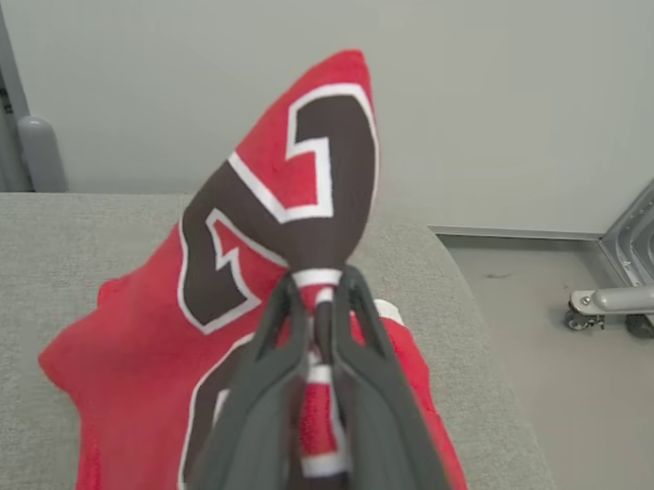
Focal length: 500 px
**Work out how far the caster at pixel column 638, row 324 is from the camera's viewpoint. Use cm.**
92.3 centimetres

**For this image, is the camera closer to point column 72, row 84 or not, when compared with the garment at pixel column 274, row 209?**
no

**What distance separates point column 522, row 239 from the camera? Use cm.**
100.8 centimetres

